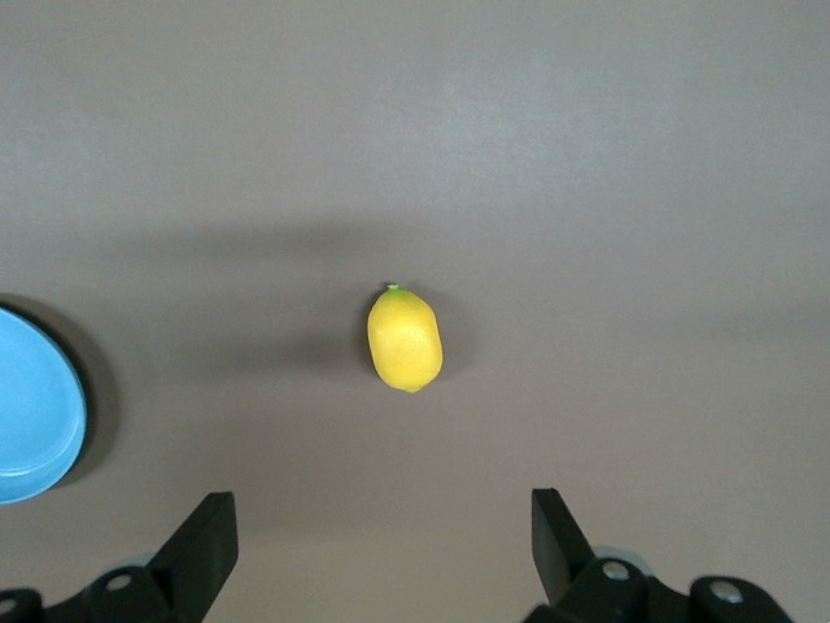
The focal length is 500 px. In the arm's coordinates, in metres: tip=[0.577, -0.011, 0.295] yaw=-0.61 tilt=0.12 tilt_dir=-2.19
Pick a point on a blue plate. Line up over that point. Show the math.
Blue plate: pixel (42, 392)
Where the gripper would land: (401, 314)
Error right in the picture ≈ -0.334 m
Error up in the picture ≈ -0.080 m
Picture right, in the arm's axes = (cos(yaw), sin(yaw)) = (cos(-0.61), sin(-0.61)) = (0.820, -0.573)
Picture up, in the arm's axes = (-sin(yaw), cos(yaw)) = (0.573, 0.820)
Move = error right * picture right + error up * picture up = -0.334 * (0.820, -0.573) + (-0.080) * (0.573, 0.820) = (-0.320, 0.126) m
Target = tip + move = (0.577, -0.011) + (-0.320, 0.126) = (0.257, 0.115) m
Length of the move = sqrt((-0.320)^2 + 0.126^2) = 0.344 m
Already lined up (within 0.02 m)? 0.344 >= 0.02, so no
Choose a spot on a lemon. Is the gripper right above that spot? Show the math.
Lemon: pixel (405, 340)
Where the gripper would land: (401, 314)
Error right in the picture ≈ 0.003 m
Error up in the picture ≈ -0.020 m
Picture right, in the arm's axes = (cos(yaw), sin(yaw)) = (cos(-0.61), sin(-0.61)) = (0.820, -0.573)
Picture up, in the arm's axes = (-sin(yaw), cos(yaw)) = (0.573, 0.820)
Move = error right * picture right + error up * picture up = 0.003 * (0.820, -0.573) + (-0.020) * (0.573, 0.820) = (-0.009, -0.018) m
Target = tip + move = (0.577, -0.011) + (-0.009, -0.018) = (0.568, -0.029) m
Length of the move = sqrt((-0.009)^2 + (-0.018)^2) = 0.02012 m
Lined up (within 0.02 m)? 0.02012 >= 0.02, so no
